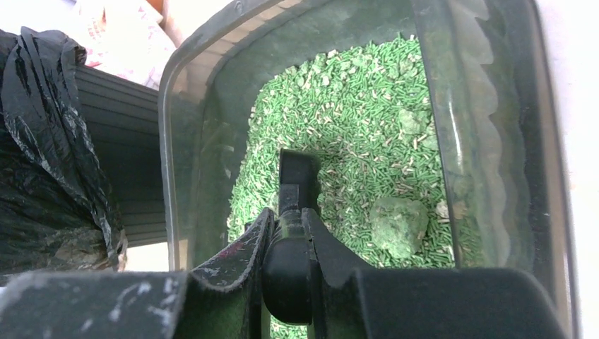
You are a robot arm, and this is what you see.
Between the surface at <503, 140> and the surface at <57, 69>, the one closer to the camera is the surface at <503, 140>.
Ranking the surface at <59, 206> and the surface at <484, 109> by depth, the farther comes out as the surface at <59, 206>.
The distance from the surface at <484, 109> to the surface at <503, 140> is 1.9 cm.
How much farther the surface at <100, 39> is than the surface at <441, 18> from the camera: 40.7 cm.
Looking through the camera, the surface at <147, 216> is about 30.3 cm away.
